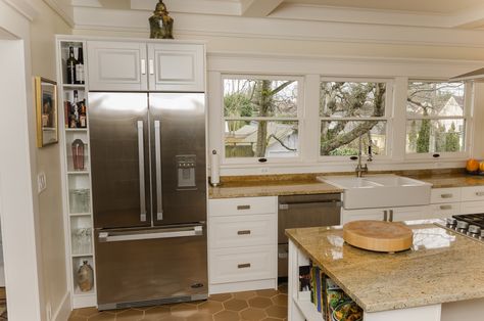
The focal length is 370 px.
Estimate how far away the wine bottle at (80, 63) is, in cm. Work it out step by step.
Opposite edges: (78, 47), (80, 84)
True size ≈ 30.7 cm
Apparent size = √((80 − 78)² + (84 − 47)²) = 37 px
Depth = focal length × true size ÷ apparent size = 370 × 30.7 ÷ 37 = 307.0 cm
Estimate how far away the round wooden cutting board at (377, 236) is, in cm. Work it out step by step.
Opposite edges: (342, 233), (413, 239)
True size ≈ 35.8 cm
Apparent size = √((413 − 342)² + (239 − 233)²) = 71 px
Depth = focal length × true size ÷ apparent size = 370 × 35.8 ÷ 71 = 186.6 cm
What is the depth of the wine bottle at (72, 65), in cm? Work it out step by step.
Opposite edges: (71, 46), (70, 84)
True size ≈ 30.9 cm
Apparent size = √((71 − 70)² + (84 − 46)²) = 38 px
Depth = focal length × true size ÷ apparent size = 370 × 30.9 ÷ 38 = 300.9 cm
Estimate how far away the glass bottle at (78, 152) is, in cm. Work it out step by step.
Opposite edges: (78, 138), (78, 170)
True size ≈ 26.7 cm
Apparent size = 170 − 138 = 32 px
Depth = focal length × true size ÷ apparent size = 370 × 26.7 ÷ 32 = 308.7 cm
